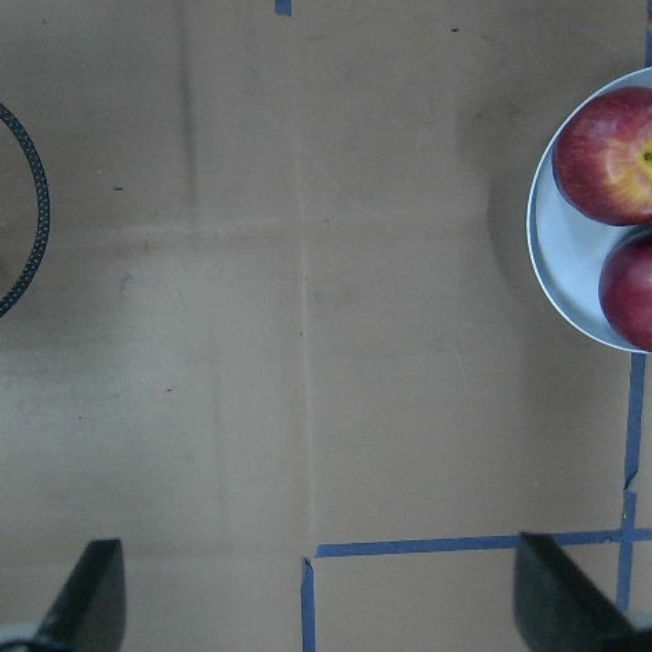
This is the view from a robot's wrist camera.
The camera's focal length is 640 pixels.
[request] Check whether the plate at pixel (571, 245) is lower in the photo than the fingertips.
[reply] No.
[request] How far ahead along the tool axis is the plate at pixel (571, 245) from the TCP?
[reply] For the fingertips to be even with the plate at pixel (571, 245), the arm must advance 10.9 in.
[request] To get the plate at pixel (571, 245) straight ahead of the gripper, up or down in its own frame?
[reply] For pointing at the plate at pixel (571, 245), the required vertical shift in the gripper frame is up.
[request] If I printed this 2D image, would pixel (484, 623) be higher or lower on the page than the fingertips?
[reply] In the 2D image, pixel (484, 623) appears lower than the fingertips.
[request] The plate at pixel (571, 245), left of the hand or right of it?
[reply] Relative to the gripper, the plate at pixel (571, 245) is on the right.
